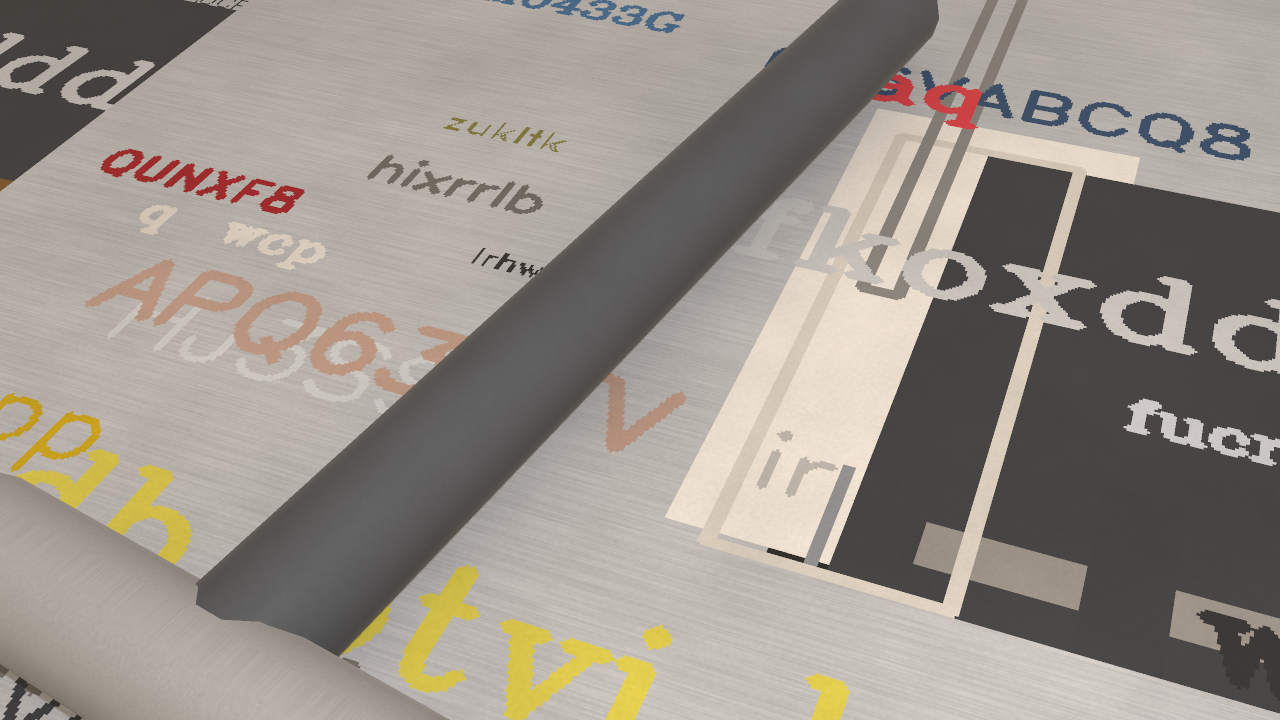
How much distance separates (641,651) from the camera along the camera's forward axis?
0.775 ft

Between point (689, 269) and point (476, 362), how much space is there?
5.8 cm

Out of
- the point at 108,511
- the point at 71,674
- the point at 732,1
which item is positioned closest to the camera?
the point at 71,674

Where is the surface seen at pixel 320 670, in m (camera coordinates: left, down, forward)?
(0.047, 0.045, 0.204)

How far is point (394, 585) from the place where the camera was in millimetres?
232

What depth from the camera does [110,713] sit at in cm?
20.8

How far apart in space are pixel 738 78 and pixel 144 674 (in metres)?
0.236

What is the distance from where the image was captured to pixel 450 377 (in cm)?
25.1

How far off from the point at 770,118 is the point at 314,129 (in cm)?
12.3

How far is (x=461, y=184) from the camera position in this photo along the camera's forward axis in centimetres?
34.3

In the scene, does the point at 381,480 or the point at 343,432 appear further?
the point at 343,432

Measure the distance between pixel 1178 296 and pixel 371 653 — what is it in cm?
18.9

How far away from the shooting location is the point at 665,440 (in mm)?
274

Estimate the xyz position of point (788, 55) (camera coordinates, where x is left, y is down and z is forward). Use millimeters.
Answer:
(-36, -74, 339)

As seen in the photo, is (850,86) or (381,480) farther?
(850,86)

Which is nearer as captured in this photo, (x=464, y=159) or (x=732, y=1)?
(x=464, y=159)

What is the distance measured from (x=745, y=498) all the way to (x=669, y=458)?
0.018m

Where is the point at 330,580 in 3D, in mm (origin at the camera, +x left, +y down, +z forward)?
(49, 35, 221)

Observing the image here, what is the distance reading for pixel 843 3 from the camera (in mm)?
360

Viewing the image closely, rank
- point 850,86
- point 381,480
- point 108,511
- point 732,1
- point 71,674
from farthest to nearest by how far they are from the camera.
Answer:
point 732,1 → point 850,86 → point 108,511 → point 381,480 → point 71,674

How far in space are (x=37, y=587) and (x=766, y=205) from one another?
0.571 ft

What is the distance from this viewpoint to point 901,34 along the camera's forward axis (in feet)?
1.176

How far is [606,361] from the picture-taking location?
272 mm
